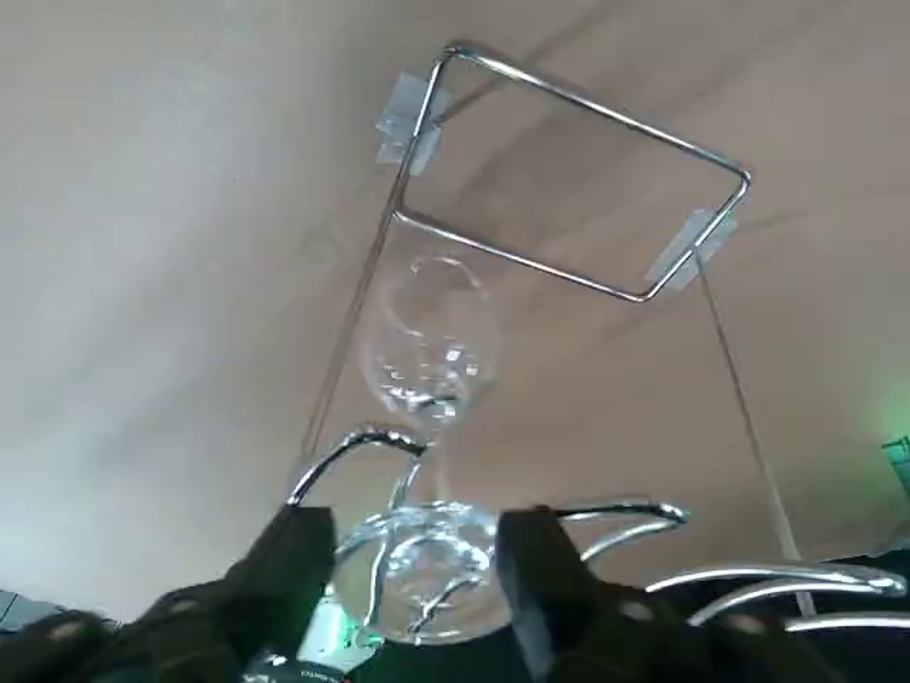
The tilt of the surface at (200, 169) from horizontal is 0°.
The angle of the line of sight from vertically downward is 48°.
